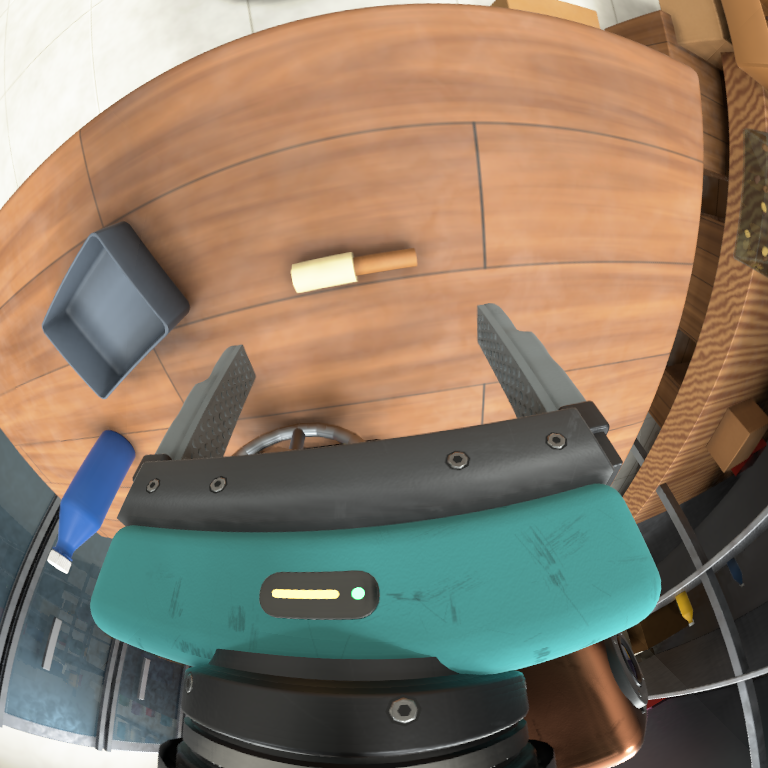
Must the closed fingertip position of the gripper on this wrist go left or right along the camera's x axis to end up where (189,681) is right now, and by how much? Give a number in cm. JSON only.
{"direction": "left", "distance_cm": 1.7}

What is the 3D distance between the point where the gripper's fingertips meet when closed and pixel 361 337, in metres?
0.160

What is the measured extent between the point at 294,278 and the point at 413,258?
96mm

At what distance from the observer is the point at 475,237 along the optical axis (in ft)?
0.835

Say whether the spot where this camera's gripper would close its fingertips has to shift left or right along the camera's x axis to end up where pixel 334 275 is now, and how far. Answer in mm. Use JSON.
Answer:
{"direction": "left", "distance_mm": 27}

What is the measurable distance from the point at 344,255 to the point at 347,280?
0.81 inches

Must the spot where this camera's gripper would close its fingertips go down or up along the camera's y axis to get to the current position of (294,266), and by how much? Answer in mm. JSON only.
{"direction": "up", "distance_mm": 75}

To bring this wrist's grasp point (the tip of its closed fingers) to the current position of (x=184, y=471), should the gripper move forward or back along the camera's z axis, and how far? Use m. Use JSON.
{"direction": "back", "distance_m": 0.084}

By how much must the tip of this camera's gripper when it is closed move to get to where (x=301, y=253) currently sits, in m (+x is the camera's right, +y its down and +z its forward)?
(-0.058, -0.090, 0.107)

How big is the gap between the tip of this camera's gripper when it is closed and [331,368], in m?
0.183

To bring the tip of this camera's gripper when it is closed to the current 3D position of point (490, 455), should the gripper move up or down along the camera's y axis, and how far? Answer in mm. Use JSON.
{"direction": "down", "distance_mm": 34}

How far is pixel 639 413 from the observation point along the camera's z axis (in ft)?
1.305

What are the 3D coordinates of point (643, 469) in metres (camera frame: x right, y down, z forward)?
(1.149, 0.379, 1.106)

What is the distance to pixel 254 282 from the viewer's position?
269 millimetres

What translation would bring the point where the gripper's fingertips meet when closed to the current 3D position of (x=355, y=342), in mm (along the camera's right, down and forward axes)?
(-16, -20, 161)

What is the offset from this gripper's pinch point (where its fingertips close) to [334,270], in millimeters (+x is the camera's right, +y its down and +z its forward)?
(-27, -69, 94)

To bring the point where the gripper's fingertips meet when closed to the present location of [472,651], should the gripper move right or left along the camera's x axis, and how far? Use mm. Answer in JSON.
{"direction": "right", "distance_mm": 23}

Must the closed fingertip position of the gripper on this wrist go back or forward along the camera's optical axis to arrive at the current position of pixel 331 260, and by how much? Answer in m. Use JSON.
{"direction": "forward", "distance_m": 0.094}

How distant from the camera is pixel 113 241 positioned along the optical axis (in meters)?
0.194

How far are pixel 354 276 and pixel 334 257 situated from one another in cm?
2.3
